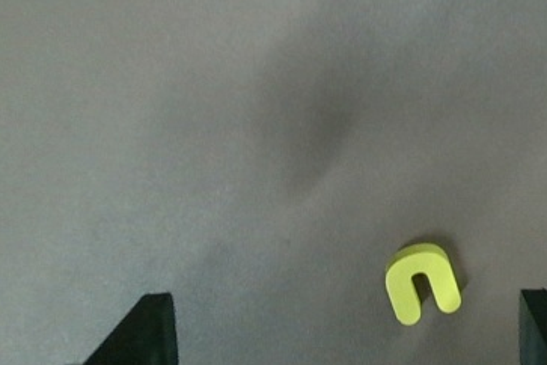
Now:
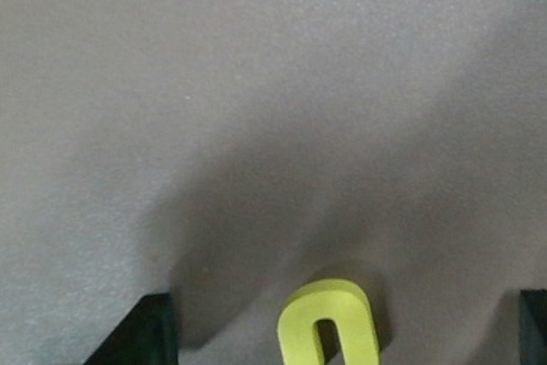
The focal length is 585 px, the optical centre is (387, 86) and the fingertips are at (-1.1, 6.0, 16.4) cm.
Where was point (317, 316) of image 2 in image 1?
[414, 271]
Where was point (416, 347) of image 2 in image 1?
[486, 287]
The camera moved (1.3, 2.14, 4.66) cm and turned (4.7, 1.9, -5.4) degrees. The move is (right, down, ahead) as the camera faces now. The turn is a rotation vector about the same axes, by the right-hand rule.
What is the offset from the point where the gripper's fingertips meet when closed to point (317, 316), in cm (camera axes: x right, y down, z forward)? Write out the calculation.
Same point in image 1: (414, 271)
Lens distortion: small
With the camera's turn undone = (414, 271) rotated by (-4.7, -1.9, 5.4) degrees = (375, 326)
Disparity in x = 375 − 317 = 58 px
Pixels from centre = 375 − 387 = -12 px
Depth = (focal length × move right − pixels from centre × move ahead) / disparity = (585 × 1.3 − (-12) × 4.66) / 58 = (760.5 − (-55.92)) / 58 = 816.42 / 58 = 14.1 cm
Right of the camera = (x − centre x) × depth / focal length = (317 − 387) × 14.1 / 585 = -1.7 cm
Down from the camera = (y − centre y) × depth / focal length = (316 − 86) × 14.1 / 585 = 5.5 cm
From the fingertips = (right, down, depth) − fingertips = (-1.7, 5.5, 14.1) − (-1.1, 6.0, 16.4) = (-0.6, -0.5, -2.3) cm
Between the fingers? yes
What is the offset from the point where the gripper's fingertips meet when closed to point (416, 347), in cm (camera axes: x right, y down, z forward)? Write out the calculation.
Same point in image 1: (486, 287)
Lens distortion: small
With the camera's turn undone = (486, 287) rotated by (-4.7, -1.9, 5.4) degrees = (447, 349)
Disparity in x = 447 − 416 = 31 px
Pixels from centre = 447 − 387 = 60 px
Depth = (focal length × move right − pixels from centre × move ahead) / disparity = (585 × 1.3 − 60 × 4.66) / 31 = (760.5 − 279.6) / 31 = 480.9 / 31 = 15.5 cm
Right of the camera = (x − centre x) × depth / focal length = (416 − 387) × 15.5 / 585 = 0.8 cm
Down from the camera = (y − centre y) × depth / focal length = (347 − 86) × 15.5 / 585 = 6.9 cm
From the fingertips = (right, down, depth) − fingertips = (0.8, 6.9, 15.5) − (-1.1, 6.0, 16.4) = (1.9, 0.9, -0.9) cm
Between the fingers? yes
